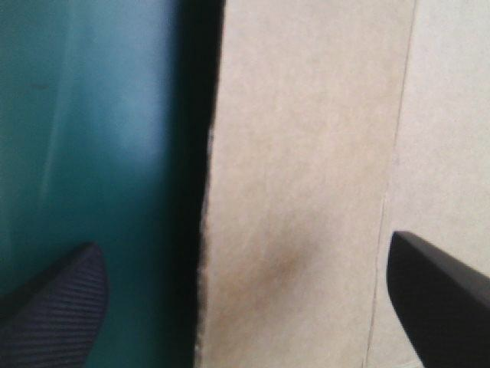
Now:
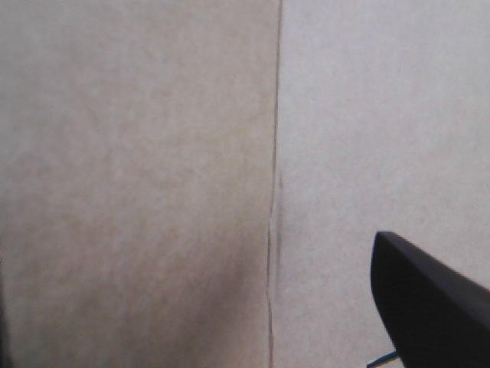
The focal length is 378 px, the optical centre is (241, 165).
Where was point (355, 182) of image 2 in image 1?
[459, 182]
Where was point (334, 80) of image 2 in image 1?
[449, 90]
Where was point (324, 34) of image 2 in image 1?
[444, 52]
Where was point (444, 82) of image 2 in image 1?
out of view
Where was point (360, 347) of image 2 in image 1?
hidden
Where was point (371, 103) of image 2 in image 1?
[477, 113]
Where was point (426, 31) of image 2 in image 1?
out of view
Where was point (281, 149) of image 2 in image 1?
[401, 146]
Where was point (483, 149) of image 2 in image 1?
out of view
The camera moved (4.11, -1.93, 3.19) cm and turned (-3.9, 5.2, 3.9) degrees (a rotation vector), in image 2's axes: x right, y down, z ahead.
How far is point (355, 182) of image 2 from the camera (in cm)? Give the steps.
In image 1: (459, 182)
Lens distortion: small
Without the rotation = (459, 182) rotated by (3.9, -5.2, -3.9) degrees = (415, 143)
Parallax in x = 415 − 355 = 60 px
Pixels from centre = 415 − 241 = 174 px
Depth = (focal length × move right − pixels from centre × move ahead) / parallax = (378 × 4.11 − 174 × 3.19) / 60 = (1553.58 − 555.06) / 60 = 998.52 / 60 = 16.6 cm
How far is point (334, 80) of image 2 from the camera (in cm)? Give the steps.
In image 1: (449, 90)
Lens distortion: small
Without the rotation = (449, 90) rotated by (3.9, -5.2, -3.9) degrees = (403, 54)
Parallax in x = 403 − 334 = 69 px
Pixels from centre = 403 − 241 = 162 px
Depth = (focal length × move right − pixels from centre × move ahead) / parallax = (378 × 4.11 − 162 × 3.19) / 69 = (1553.58 − 516.78) / 69 = 1036.8 / 69 = 15.0 cm
